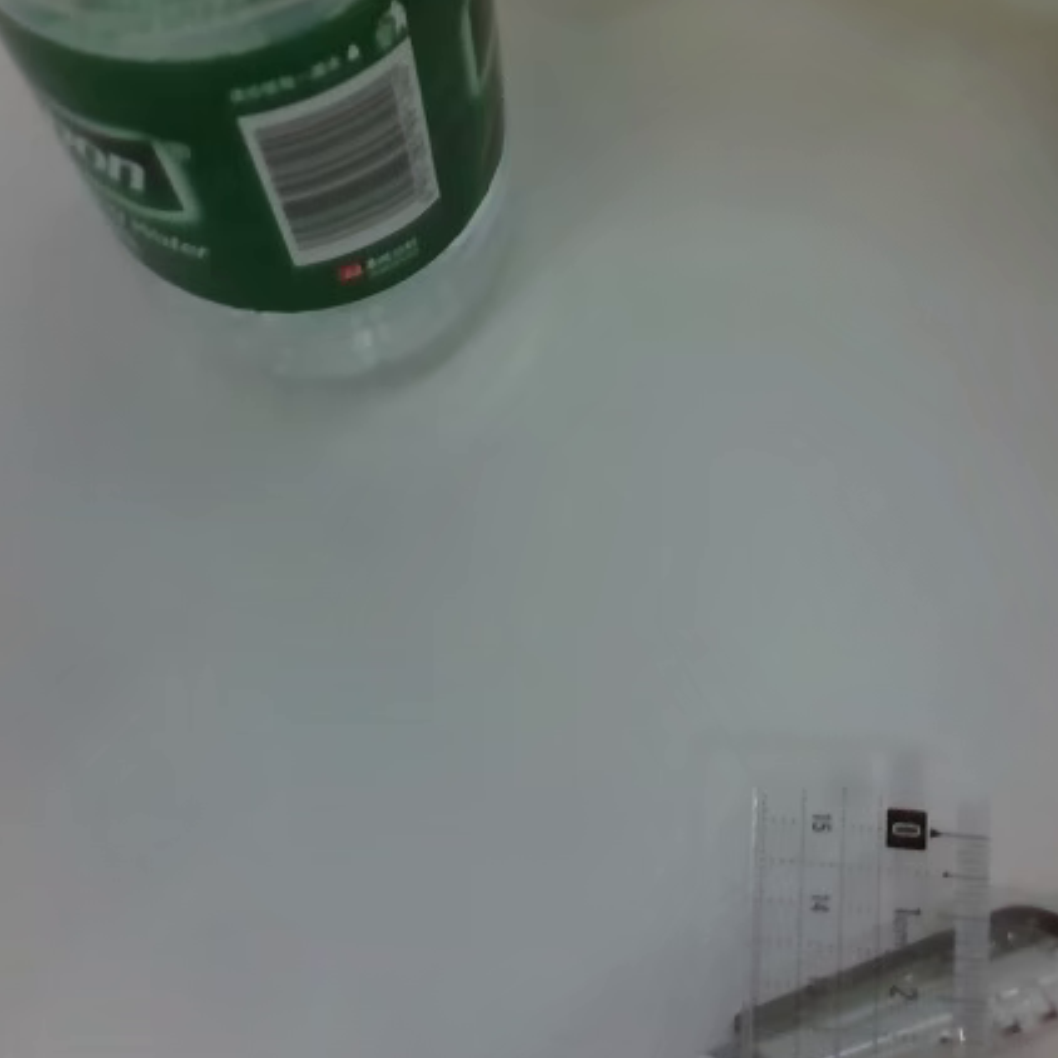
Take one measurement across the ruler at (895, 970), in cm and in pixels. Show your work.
Physical size ≈ 2.9 cm
Endpoints: (750, 970), (986, 970)
Apparent size = 986 - 750 = 236 px
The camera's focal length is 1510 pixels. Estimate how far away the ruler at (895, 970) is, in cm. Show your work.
Depth = focal length · physical size / apparent size = 1510 · 2.9 / 236 = 18.6 cm
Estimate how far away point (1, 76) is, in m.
0.255
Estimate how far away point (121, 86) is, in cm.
16.1
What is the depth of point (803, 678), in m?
0.214
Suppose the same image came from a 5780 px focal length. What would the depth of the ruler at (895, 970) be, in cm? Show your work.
Depth = focal length · physical size / apparent size = 5780 · 2.9 / 236 = 71.0 cm
